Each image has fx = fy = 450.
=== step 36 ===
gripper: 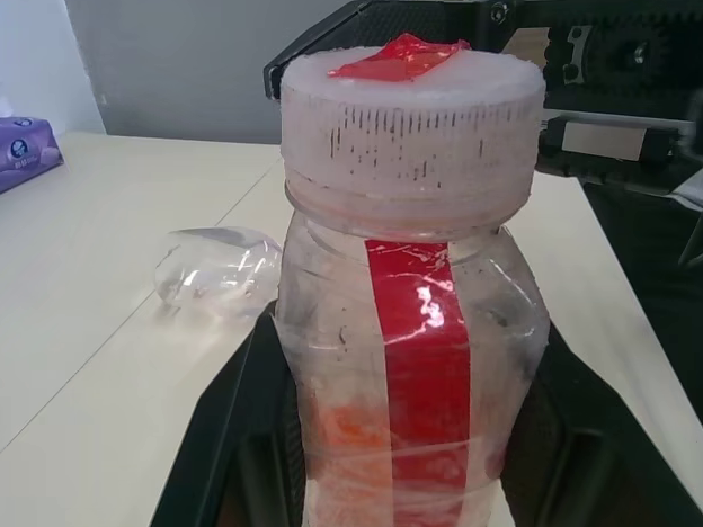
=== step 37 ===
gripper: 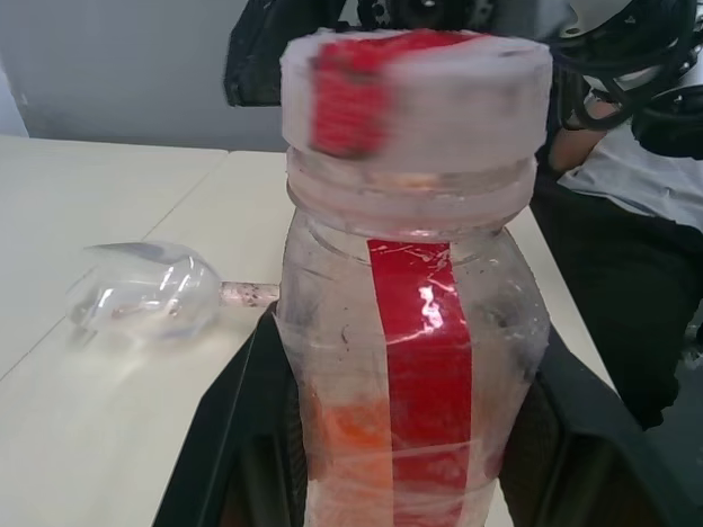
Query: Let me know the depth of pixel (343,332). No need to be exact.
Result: 6 centimetres.
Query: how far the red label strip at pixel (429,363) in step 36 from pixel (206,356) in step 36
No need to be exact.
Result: 26 centimetres.
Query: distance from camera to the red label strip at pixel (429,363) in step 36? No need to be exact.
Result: 6 centimetres.
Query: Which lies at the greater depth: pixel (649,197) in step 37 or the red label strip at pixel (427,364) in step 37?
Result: Pixel (649,197) in step 37.
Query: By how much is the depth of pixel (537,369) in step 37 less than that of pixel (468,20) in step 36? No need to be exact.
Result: 5 centimetres.
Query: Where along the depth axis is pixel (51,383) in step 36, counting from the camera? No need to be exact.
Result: 28 centimetres.
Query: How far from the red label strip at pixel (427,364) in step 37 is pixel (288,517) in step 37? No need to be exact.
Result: 3 centimetres.
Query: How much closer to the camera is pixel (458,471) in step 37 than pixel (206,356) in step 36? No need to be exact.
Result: 23 centimetres.
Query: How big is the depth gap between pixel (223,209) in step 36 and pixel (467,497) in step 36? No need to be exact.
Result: 40 centimetres.
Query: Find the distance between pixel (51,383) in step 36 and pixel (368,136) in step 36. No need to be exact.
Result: 31 centimetres.
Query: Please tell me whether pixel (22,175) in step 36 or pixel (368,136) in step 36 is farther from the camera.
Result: Pixel (22,175) in step 36.
